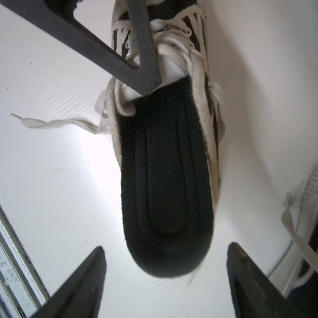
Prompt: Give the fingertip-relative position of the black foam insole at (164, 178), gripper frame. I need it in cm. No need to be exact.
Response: right: 0 centimeters, up: 2 centimeters, forward: 4 centimeters

